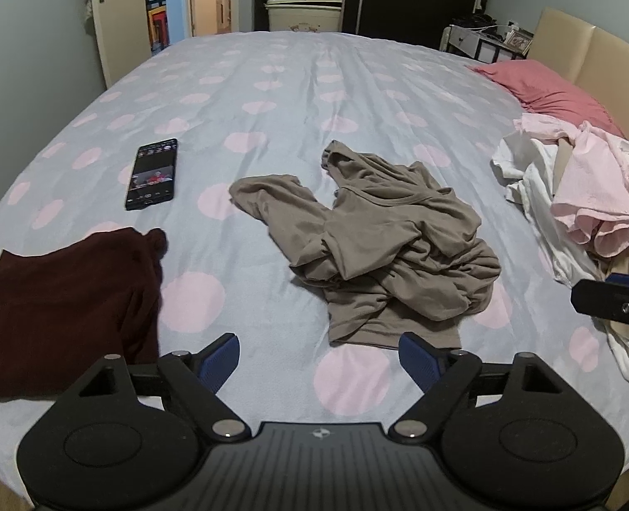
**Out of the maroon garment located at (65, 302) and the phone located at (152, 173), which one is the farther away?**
Of the two, the maroon garment located at (65, 302) and the phone located at (152, 173), the farther is the phone.

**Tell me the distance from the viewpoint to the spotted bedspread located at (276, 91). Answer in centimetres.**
The z-distance from the camera to the spotted bedspread located at (276, 91) is 64.9 centimetres.

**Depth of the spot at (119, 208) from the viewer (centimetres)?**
In camera coordinates, the spot at (119, 208) has a depth of 37.7 centimetres.

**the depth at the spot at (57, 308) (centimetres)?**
The depth of the spot at (57, 308) is 24.6 centimetres.

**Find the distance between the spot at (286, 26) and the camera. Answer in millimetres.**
The z-distance from the camera to the spot at (286, 26) is 1978 millimetres.

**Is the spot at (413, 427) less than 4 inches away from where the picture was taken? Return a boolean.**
True

